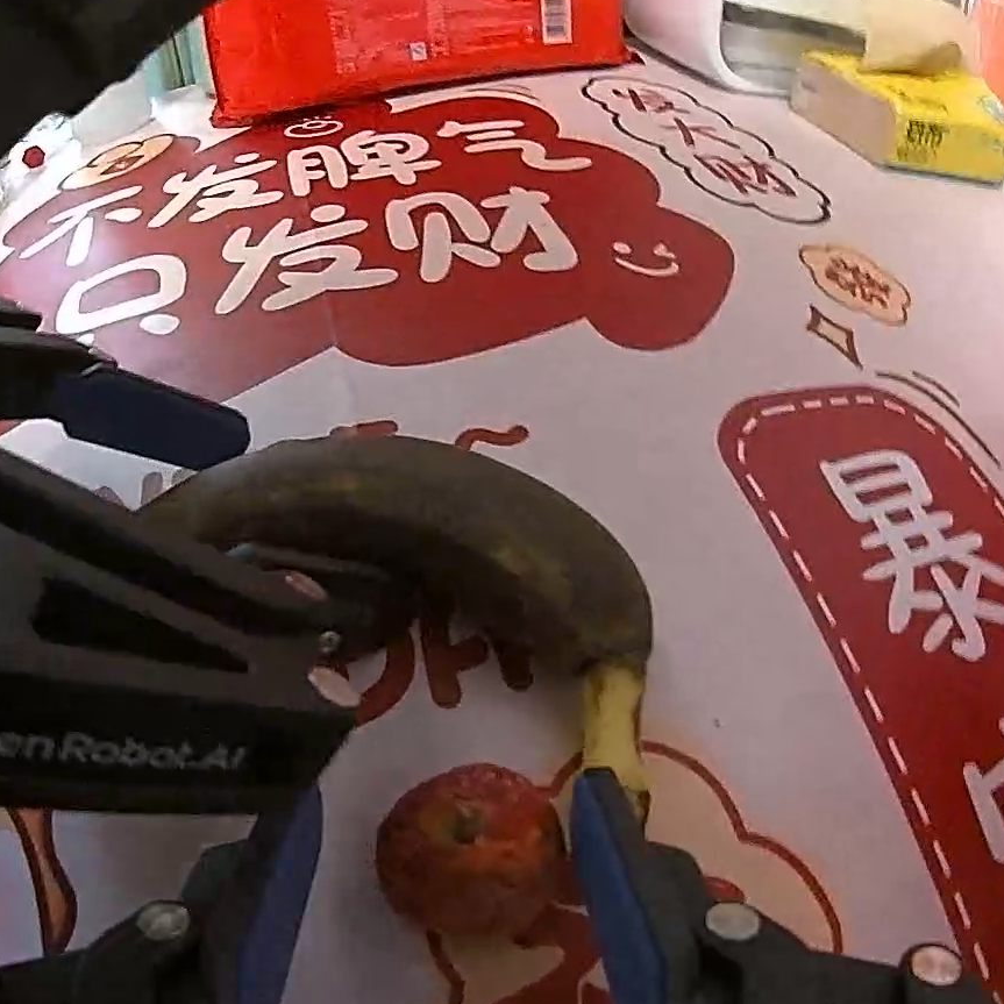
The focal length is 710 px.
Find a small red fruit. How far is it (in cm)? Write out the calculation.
Location: (467, 846)
Opposite edges: (374, 860), (563, 845)
Apparent span = sqrt((563 - 374)**2 + (860 - 845)**2) = 190 px
Real span ~ 3.1 cm
Distance from the camera = focal length * real span / apparent span = 710 * 3.1 / 190 = 11.6 cm
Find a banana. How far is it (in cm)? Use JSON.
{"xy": [442, 531], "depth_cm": 13.8}
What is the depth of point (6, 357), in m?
0.114
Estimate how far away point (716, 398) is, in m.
0.195
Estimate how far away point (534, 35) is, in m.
0.346
